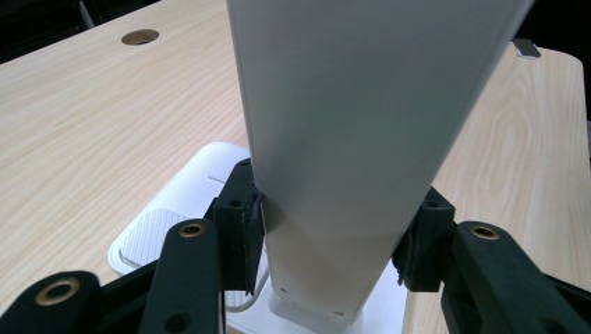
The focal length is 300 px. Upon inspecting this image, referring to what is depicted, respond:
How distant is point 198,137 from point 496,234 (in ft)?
0.807

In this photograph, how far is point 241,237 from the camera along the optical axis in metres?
0.076

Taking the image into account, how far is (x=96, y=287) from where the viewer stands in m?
0.058

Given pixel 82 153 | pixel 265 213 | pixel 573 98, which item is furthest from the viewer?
pixel 573 98

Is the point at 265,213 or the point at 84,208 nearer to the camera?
the point at 265,213

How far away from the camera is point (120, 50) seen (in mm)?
381

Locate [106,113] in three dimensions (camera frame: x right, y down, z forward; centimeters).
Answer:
(-18.5, -5.3, 29.5)

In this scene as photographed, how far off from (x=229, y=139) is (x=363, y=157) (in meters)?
0.218

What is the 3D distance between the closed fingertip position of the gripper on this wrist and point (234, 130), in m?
0.181

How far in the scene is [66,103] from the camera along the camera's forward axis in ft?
1.002

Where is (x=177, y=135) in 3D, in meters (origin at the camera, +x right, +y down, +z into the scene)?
(-0.106, -0.028, 0.273)

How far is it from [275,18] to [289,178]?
1.52 inches

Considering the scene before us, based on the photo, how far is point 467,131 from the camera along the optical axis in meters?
0.278

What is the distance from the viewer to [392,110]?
0.055 meters

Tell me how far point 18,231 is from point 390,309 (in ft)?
0.821

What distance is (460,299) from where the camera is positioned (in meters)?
0.070

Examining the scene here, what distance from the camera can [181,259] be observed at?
6.1cm

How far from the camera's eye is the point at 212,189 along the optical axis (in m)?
0.229

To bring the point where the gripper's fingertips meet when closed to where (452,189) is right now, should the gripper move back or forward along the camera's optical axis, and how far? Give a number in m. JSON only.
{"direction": "forward", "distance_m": 0.119}

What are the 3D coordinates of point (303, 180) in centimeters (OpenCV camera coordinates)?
(0.2, 0.3, 7.5)

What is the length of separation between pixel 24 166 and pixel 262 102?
28.5 cm

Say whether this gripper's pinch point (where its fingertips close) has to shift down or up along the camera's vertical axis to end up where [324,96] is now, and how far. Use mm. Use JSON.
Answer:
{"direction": "up", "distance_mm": 21}

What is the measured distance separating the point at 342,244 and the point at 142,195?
0.190 metres

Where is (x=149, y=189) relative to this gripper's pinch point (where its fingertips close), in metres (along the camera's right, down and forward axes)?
(-0.121, 0.010, 0.118)

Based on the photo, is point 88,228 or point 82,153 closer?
point 88,228

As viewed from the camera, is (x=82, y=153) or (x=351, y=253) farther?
(x=82, y=153)

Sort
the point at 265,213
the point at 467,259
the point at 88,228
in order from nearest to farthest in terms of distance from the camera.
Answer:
1. the point at 467,259
2. the point at 265,213
3. the point at 88,228
